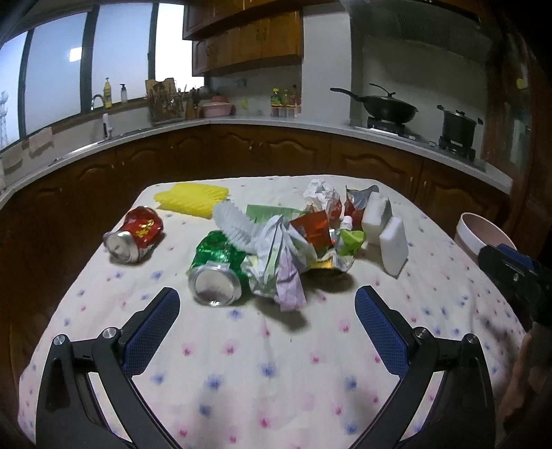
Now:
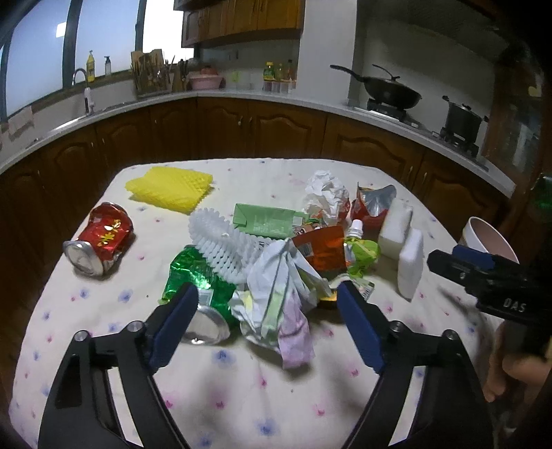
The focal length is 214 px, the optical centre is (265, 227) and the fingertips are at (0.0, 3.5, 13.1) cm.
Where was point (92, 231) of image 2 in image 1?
[129, 228]
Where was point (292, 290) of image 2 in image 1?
[285, 247]
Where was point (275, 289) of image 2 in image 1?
[273, 247]
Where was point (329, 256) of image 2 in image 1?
[318, 236]
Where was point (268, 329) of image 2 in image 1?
[268, 275]
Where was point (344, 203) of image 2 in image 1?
[335, 202]
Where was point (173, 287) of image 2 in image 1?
[197, 264]
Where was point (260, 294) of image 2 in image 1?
[263, 252]
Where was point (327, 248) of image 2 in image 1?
[316, 229]
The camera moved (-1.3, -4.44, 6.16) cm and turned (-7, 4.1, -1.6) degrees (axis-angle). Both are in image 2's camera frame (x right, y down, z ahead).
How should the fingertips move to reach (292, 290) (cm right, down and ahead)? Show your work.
Same point in image 1: (285, 247)
Lens distortion: small
Without the rotation = (285, 247) rotated by (7, -4.1, 1.6) degrees = (269, 221)
Disparity in y = 221 - 290 = -69 px
Pixels from centre = 221 - 227 = -6 px
Depth = (focal length * move down - pixels from centre * move ahead) / disparity = (214 * (-4.44) - (-6) * 6.16) / (-69) = (-950.16 - (-36.96)) / (-69) = -913.2 / (-69) = 13.2 cm
Right of the camera = (x - centre x) * depth / focal length = (292 - 265) * 13.2 / 214 = 1.7 cm
Down from the camera = (y - centre y) * depth / focal length = (290 - 227) * 13.2 / 214 = 3.9 cm
Offset = (right, down, depth) - fingertips = (1.7, 3.9, 13.2) - (0.0, 3.5, 13.1) = (1.7, 0.4, 0.1) cm
Between the fingers? yes
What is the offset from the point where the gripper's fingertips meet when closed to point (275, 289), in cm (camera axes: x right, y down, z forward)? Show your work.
Same point in image 1: (273, 247)
Lens distortion: small
Without the rotation = (273, 247) rotated by (7, -4.1, 1.6) degrees = (257, 221)
Disparity in y = 221 - 289 = -68 px
Pixels from centre = 221 - 227 = -6 px
Depth = (focal length * move down - pixels from centre * move ahead) / disparity = (214 * (-4.44) - (-6) * 6.16) / (-68) = (-950.16 - (-36.96)) / (-68) = -913.2 / (-68) = 13.4 cm
Right of the camera = (x - centre x) * depth / focal length = (275 - 265) * 13.4 / 214 = 0.6 cm
Down from the camera = (y - centre y) * depth / focal length = (289 - 227) * 13.4 / 214 = 3.9 cm
Offset = (right, down, depth) - fingertips = (0.6, 3.9, 13.4) - (0.0, 3.5, 13.1) = (0.6, 0.4, 0.3) cm
Between the fingers? yes
